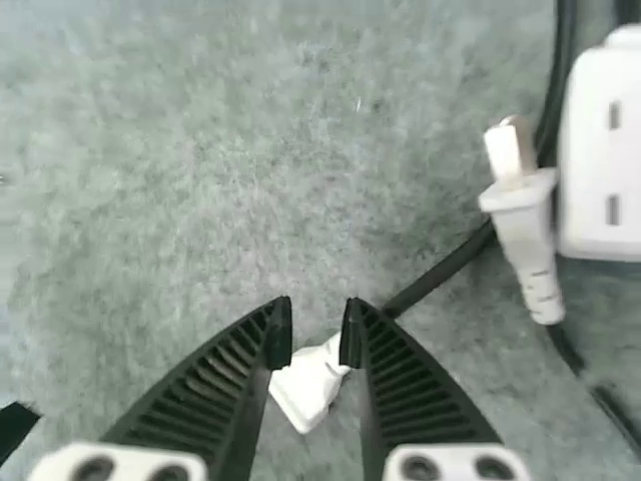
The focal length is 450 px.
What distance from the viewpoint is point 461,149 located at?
13.8cm

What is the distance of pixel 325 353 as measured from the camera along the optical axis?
0.502 ft

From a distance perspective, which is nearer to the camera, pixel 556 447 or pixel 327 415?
pixel 556 447

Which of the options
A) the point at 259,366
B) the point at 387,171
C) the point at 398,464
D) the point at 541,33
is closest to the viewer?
the point at 398,464

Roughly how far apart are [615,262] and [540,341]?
0.098ft

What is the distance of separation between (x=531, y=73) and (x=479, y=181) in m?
0.03

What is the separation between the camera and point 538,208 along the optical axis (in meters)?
0.11

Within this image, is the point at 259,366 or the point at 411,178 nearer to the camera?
the point at 259,366

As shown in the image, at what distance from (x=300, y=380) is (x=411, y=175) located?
0.08m

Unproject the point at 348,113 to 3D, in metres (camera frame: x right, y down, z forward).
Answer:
(0.011, -0.042, 0.155)

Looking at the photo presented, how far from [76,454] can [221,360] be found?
0.04m

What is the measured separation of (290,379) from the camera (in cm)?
15.7

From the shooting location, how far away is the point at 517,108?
0.13 meters

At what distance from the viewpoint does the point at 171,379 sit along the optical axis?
0.310ft

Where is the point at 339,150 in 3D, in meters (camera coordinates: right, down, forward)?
(0.008, -0.029, 0.157)

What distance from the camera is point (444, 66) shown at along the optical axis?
13.9cm

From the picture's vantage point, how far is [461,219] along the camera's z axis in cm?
13.8

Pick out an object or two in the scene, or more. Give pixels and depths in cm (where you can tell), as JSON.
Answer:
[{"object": "white outlet block", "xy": [606, 140]}, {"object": "white two-prong plug", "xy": [305, 394], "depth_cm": 15.5}]
